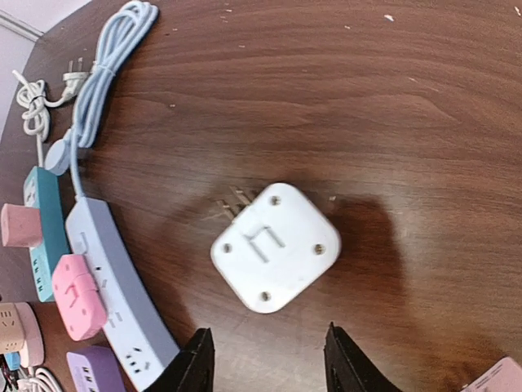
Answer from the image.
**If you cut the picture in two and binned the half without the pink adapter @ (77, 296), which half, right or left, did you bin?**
Right

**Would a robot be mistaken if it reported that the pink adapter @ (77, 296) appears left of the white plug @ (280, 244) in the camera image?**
No

